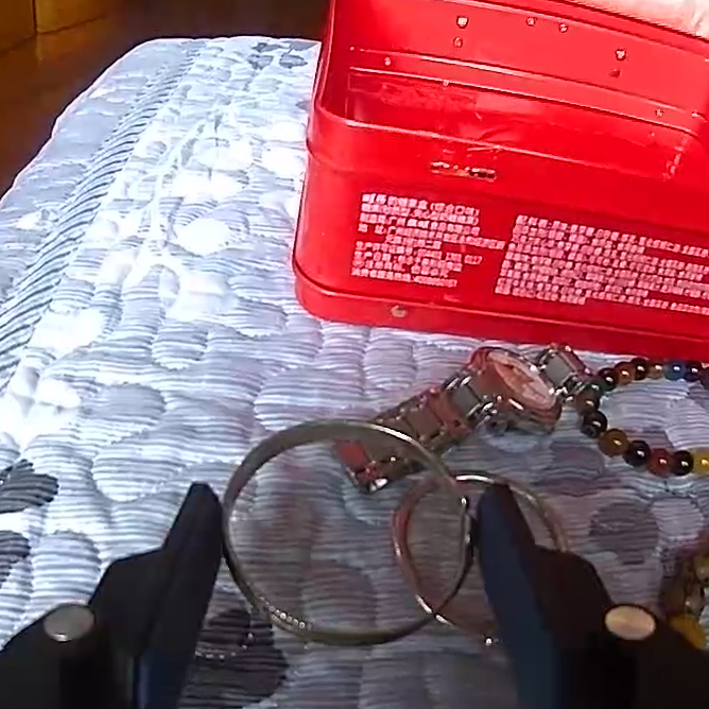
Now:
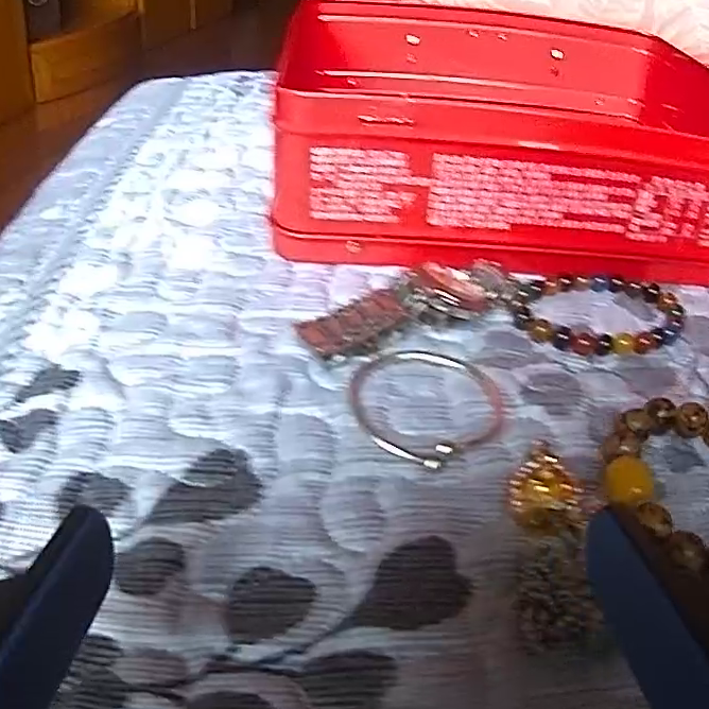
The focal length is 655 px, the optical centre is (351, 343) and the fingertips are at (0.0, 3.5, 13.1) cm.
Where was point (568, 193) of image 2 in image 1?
[660, 270]
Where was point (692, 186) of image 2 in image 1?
out of view
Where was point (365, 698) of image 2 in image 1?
out of view
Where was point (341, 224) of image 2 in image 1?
[386, 284]
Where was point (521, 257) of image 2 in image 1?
[592, 335]
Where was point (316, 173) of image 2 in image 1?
[364, 224]
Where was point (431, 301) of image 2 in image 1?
[495, 411]
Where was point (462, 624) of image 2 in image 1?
out of view
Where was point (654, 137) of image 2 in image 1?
out of view
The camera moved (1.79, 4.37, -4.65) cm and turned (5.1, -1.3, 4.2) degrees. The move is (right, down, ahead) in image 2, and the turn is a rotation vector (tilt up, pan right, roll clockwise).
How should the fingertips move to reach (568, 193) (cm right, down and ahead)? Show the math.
Same point in image 1: (660, 270)
Lens distortion: large, but it mostly cancels out here
Corrected for the turn = (660, 270) rotated by (-5.1, 1.3, -4.2) degrees = (672, 305)
Parallax in y = 305 - 193 = 112 px
Pixels from centre = 305 - 343 = -38 px
Depth = (focal length · move down - pixels from centre · move ahead) / parallax = (655 · 4.37 - (-38) · (-4.65)) / 112 = (2862.35 - 176.7) / 112 = 2685.65 / 112 = 24.0 cm
Right of the camera ≈ 8.4 cm
Down from the camera ≈ -5.8 cm
Offset = (right, down, depth) - fingertips = (8.4, -5.8, 24.0) - (0.0, 3.5, 13.1) = (8.4, -9.3, 10.9) cm
Between the fingers? no
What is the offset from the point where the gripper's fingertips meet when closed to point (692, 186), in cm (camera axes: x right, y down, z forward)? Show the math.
Same point in image 1: out of view, so can't triangulate
Estimated depth ≈ 22.9 cm
Right of the camera ≈ 13.5 cm
Down from the camera ≈ -6.2 cm
Offset = (right, down, depth) - fingertips = (13.5, -6.2, 22.9) - (0.0, 3.5, 13.1) = (13.5, -9.7, 9.8) cm
Between the fingers? no
